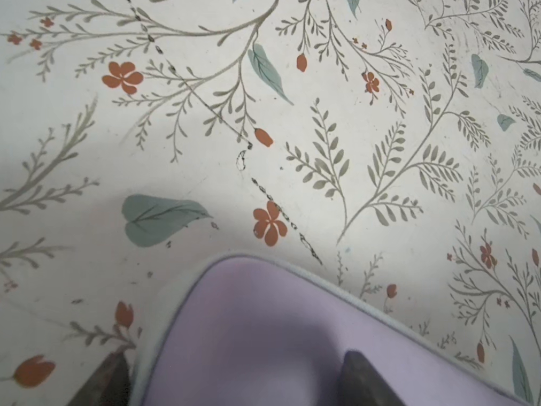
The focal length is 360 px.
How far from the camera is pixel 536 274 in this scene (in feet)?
0.730

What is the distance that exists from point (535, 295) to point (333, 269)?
0.136 metres

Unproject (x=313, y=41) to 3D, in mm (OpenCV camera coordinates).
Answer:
(21, -79, 181)

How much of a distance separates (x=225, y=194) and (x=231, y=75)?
5.1cm

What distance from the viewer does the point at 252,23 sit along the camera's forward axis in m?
0.165

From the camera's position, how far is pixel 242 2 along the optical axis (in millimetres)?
165

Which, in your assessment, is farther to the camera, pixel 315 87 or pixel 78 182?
pixel 315 87

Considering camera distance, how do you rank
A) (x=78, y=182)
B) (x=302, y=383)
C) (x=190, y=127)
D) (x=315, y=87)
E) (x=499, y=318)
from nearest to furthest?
1. (x=302, y=383)
2. (x=78, y=182)
3. (x=190, y=127)
4. (x=315, y=87)
5. (x=499, y=318)

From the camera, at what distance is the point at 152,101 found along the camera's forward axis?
133mm

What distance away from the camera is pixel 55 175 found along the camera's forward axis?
4.42 inches

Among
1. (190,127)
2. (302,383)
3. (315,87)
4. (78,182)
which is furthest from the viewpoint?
(315,87)

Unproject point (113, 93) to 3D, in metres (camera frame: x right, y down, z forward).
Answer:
(-0.059, -0.038, 0.127)

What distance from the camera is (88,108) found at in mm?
121

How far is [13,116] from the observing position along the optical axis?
0.359ft

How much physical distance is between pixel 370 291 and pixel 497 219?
106 mm

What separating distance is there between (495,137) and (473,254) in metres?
0.084

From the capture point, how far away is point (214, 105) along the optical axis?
146 mm

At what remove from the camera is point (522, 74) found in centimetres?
28.0

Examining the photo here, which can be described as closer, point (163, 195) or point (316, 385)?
point (316, 385)

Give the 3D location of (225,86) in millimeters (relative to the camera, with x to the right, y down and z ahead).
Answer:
(-20, -47, 150)

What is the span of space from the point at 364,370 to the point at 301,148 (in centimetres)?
9.5

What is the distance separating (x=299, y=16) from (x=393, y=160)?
85 mm

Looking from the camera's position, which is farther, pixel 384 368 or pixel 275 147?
pixel 275 147
